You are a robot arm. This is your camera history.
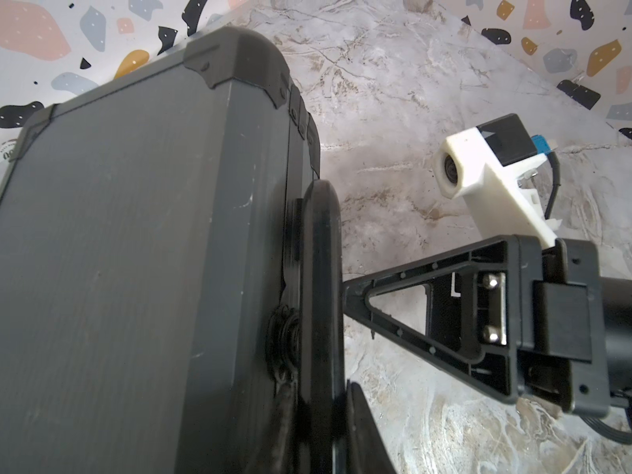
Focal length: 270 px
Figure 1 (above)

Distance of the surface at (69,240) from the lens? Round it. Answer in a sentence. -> Looking through the camera, the surface at (69,240) is about 15 centimeters away.
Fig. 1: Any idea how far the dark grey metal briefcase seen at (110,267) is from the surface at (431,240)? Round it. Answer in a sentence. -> Measured in 3D, the distance from the dark grey metal briefcase seen at (110,267) to the surface at (431,240) is 27 centimeters.
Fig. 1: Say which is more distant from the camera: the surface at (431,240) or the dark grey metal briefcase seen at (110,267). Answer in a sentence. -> Between the surface at (431,240) and the dark grey metal briefcase seen at (110,267), the more distant from the lens is the surface at (431,240).
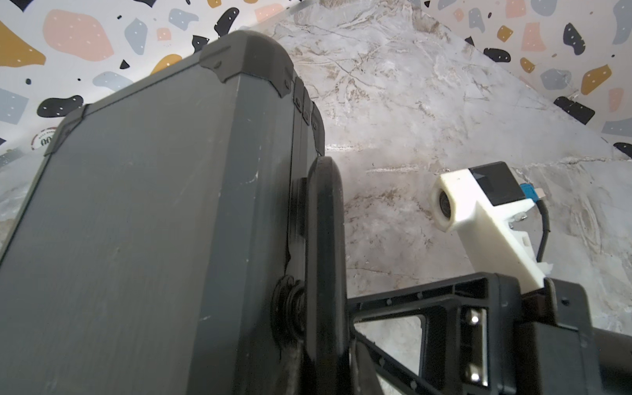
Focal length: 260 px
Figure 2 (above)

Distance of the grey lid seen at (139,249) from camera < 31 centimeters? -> Yes.
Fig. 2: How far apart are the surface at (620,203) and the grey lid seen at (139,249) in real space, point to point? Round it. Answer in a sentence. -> The surface at (620,203) and the grey lid seen at (139,249) are 51 centimeters apart.
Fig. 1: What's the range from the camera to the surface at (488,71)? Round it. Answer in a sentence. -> From where the picture was taken, the surface at (488,71) is about 37 centimeters away.
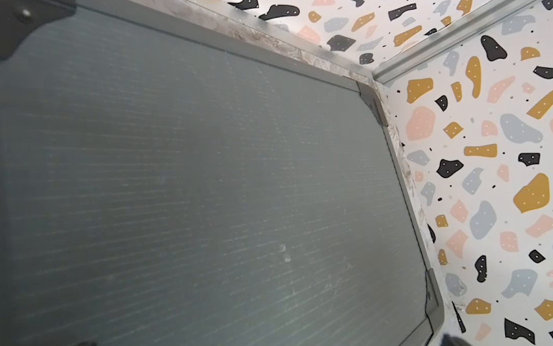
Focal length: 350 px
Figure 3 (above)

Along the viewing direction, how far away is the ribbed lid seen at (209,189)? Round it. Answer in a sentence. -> The camera's distance to the ribbed lid seen at (209,189) comes out to 14 centimeters.
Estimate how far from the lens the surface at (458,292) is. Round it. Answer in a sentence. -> The camera depth at the surface at (458,292) is 63 centimeters.
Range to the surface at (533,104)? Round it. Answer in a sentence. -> The distance between the lens and the surface at (533,104) is 55 centimeters.
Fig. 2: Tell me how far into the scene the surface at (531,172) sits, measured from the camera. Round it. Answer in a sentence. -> The distance from the camera to the surface at (531,172) is 33 centimeters.
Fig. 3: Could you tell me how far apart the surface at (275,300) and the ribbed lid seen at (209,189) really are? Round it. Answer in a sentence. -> The straight-line distance between the surface at (275,300) and the ribbed lid seen at (209,189) is 6 centimeters.
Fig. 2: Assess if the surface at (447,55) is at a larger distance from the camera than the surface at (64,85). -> Yes.
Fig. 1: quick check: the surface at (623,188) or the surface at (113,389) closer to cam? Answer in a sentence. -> Comparing the surface at (623,188) and the surface at (113,389), the smaller distance from the camera belongs to the surface at (113,389).
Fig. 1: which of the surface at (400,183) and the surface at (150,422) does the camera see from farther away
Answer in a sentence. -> For the surface at (400,183) versus the surface at (150,422), the deeper object is the surface at (400,183).
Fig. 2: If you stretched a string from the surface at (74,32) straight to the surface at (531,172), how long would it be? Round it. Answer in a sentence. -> Measured in 3D, the distance from the surface at (74,32) to the surface at (531,172) is 58 centimeters.
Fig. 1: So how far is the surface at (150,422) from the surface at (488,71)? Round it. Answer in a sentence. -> The real-world distance between the surface at (150,422) and the surface at (488,71) is approximately 49 centimeters.
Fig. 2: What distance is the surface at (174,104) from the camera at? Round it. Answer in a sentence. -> The camera depth at the surface at (174,104) is 17 centimeters.
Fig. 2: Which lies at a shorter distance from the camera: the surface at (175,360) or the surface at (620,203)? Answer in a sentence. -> Of the two, the surface at (175,360) and the surface at (620,203), the one nearest the camera is the surface at (175,360).
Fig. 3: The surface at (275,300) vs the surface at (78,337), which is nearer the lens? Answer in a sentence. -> Between the surface at (275,300) and the surface at (78,337), the lens is nearest to the surface at (78,337).
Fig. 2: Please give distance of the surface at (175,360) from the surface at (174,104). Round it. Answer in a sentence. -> distance from the surface at (175,360) to the surface at (174,104) is roughly 14 centimeters
